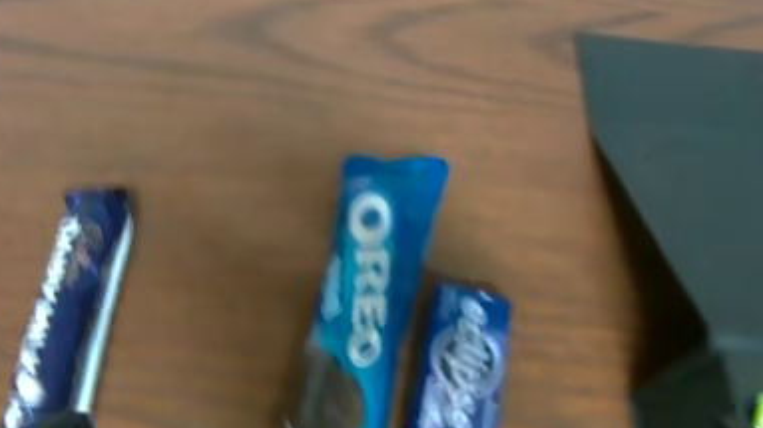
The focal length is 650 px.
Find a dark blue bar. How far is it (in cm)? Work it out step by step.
Location: (66, 311)
Endpoints: (34, 304), (109, 322)
Apparent span = √((109 - 34)² + (322 - 304)²) = 77 px
True span ≈ 3.3 cm
Distance from the camera = focal length · true span / apparent span = 650 · 3.3 / 77 = 27.9 cm
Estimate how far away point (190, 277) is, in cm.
32.4
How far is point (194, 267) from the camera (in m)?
0.327
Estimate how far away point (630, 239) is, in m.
0.361
